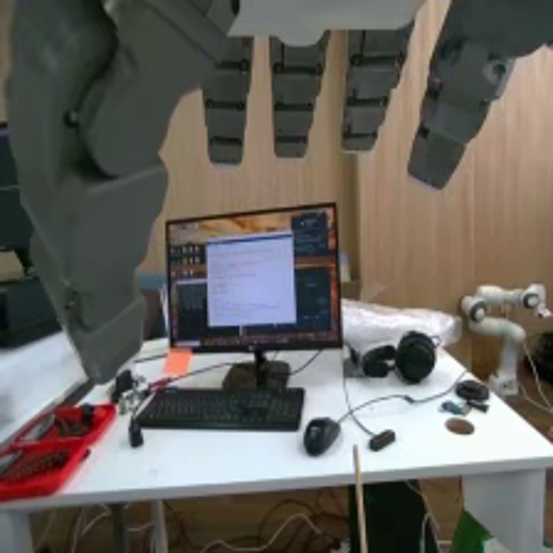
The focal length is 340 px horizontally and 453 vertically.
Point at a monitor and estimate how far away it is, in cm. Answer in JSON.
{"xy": [257, 282], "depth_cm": 101.2}
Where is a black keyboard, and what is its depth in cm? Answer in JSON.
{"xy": [171, 408], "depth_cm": 90.8}
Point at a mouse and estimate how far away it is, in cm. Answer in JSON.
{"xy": [319, 435], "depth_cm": 72.0}
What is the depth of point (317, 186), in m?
2.58
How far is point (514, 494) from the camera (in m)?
0.67
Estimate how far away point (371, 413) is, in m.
0.83
